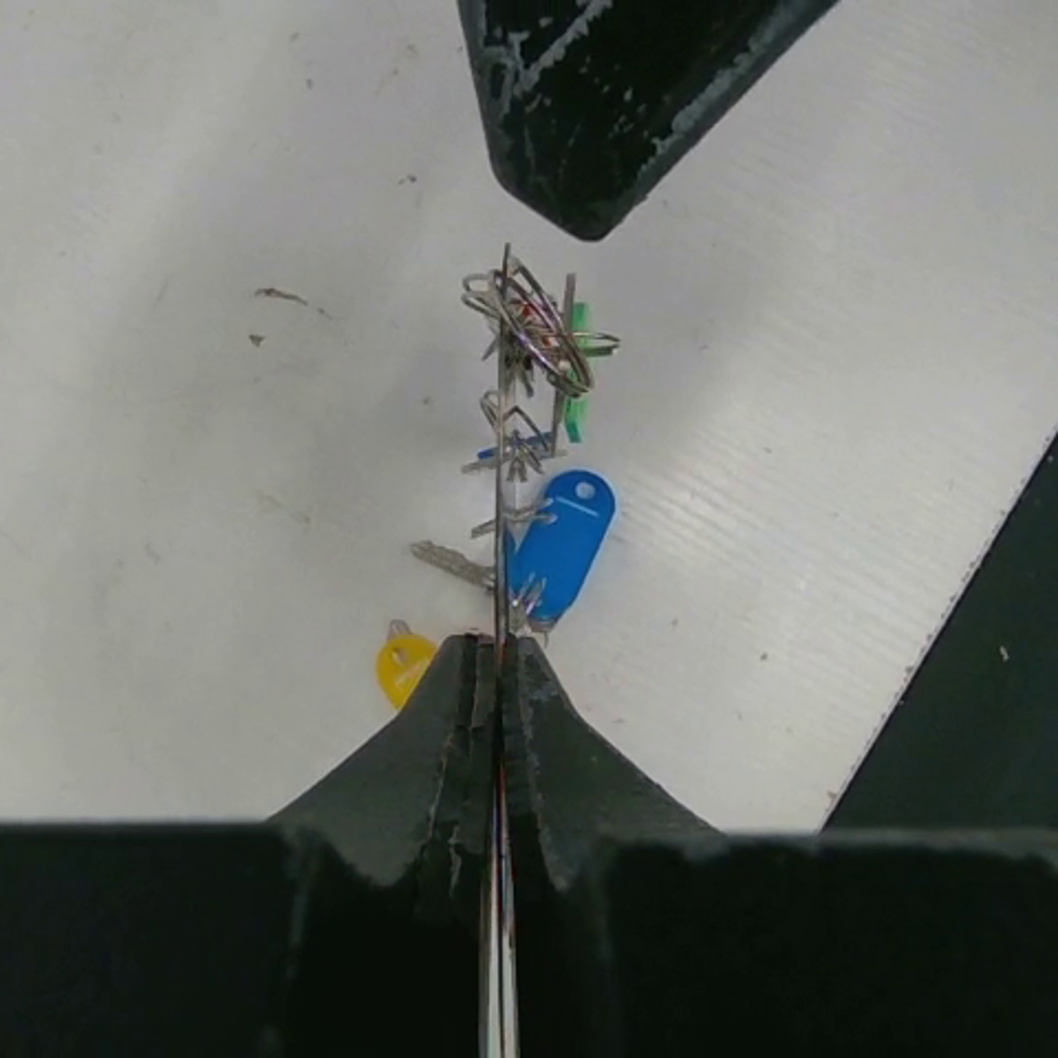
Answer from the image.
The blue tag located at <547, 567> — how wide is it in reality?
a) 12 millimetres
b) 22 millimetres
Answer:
b
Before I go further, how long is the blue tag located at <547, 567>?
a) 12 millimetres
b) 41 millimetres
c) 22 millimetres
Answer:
b
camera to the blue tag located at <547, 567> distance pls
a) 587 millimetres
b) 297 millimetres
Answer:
b
